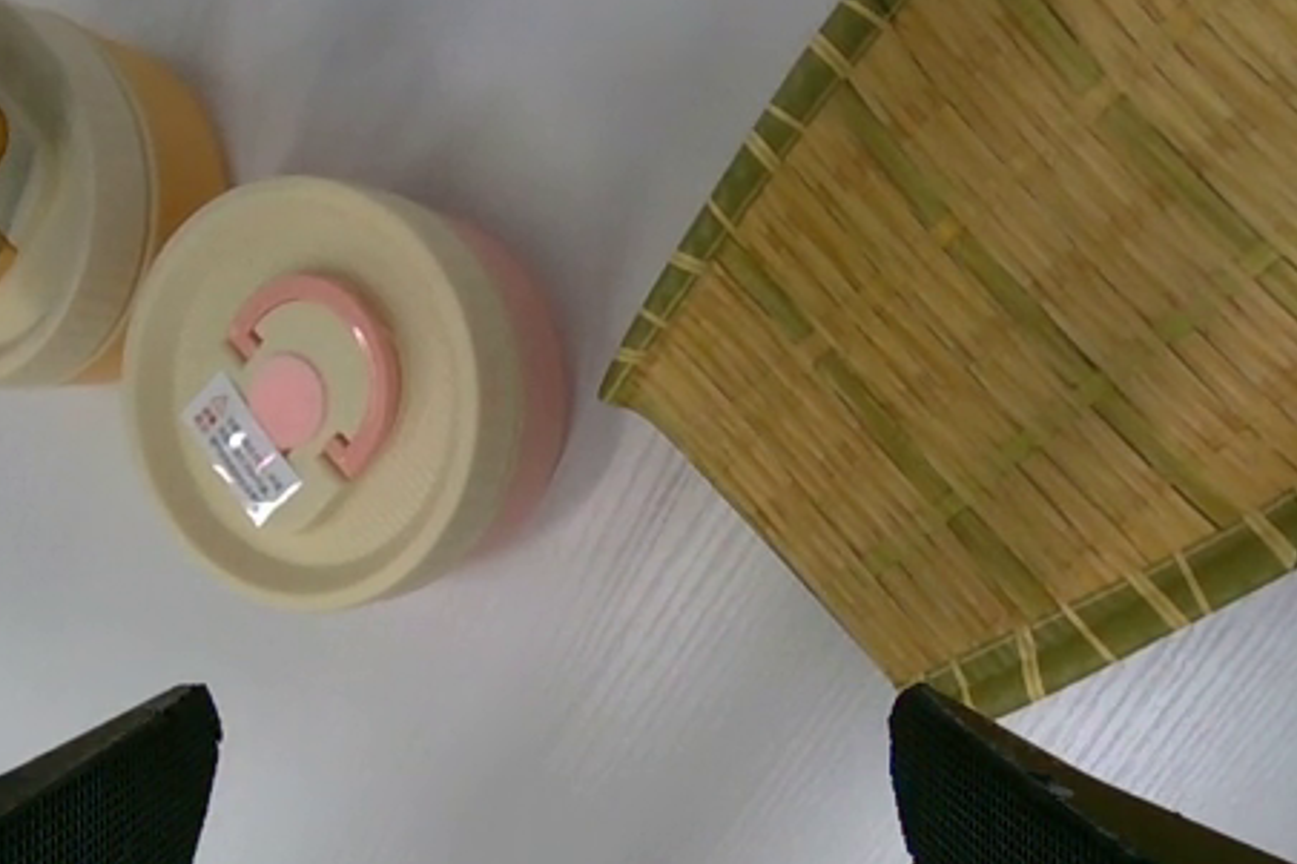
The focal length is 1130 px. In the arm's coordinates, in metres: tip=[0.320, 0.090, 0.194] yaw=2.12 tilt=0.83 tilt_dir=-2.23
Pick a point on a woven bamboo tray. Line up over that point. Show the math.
Woven bamboo tray: at (1074, 308)
Going straight down, the gripper lands at: (786, 560)
Offset right in the image ≈ 0.072 m
Offset up in the image ≈ 0.067 m
Image right, in the arm's axes = (cos(yaw), sin(yaw)) = (cos(2.12), sin(2.12)) = (-0.522, 0.853)
Image up, in the arm's axes = (-sin(yaw), cos(yaw)) = (-0.853, -0.522)
Move = offset right · image right + offset up · image up = 0.072 · (-0.522, 0.853) + 0.067 · (-0.853, -0.522) = (-0.095, 0.026) m
New position = tip + move = (0.320, 0.090) + (-0.095, 0.026) = (0.225, 0.116) m
Distance to move = √((-0.095)² + 0.026²) = 0.098 m
Lined up to begin with (within 0.02 m)? 0.098 ≥ 0.02, so no
